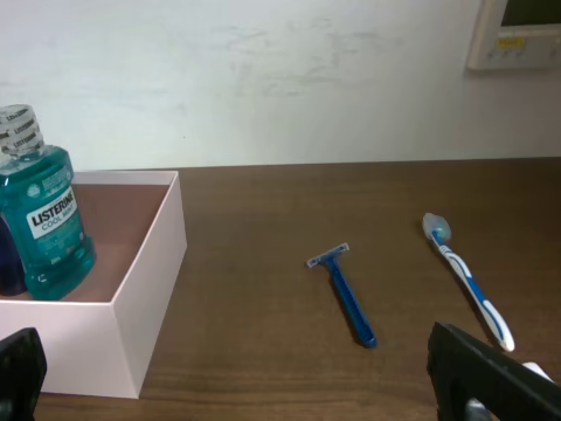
### In the approach direction, what's the distance between the fingertips and the teal mouthwash bottle, in centimeters? Write numbers in words.
twenty-one centimetres

### need to line the fingers up with the teal mouthwash bottle, which way, left or right?
left

